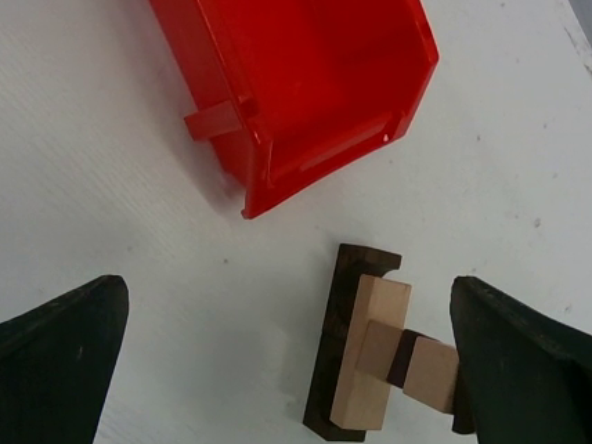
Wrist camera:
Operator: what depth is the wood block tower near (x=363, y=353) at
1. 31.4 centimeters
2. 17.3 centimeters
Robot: 1
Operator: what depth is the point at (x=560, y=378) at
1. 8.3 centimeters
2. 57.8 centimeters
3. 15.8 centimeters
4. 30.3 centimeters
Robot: 1
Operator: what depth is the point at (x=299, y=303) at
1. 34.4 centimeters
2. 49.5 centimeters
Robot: 1
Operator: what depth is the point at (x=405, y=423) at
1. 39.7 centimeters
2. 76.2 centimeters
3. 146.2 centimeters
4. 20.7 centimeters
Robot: 1
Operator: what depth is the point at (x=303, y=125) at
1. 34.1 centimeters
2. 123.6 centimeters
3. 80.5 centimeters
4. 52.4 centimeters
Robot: 1
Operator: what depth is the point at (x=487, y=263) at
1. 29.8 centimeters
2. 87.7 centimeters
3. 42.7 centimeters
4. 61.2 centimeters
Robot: 3
